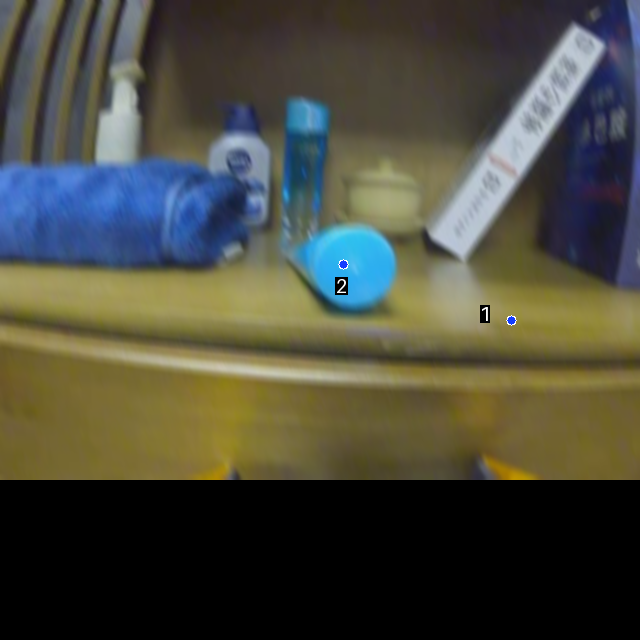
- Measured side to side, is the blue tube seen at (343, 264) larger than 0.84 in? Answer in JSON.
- {"answer": true}
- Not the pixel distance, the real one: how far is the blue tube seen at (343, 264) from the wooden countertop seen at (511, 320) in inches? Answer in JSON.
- {"answer_in": 2.9}
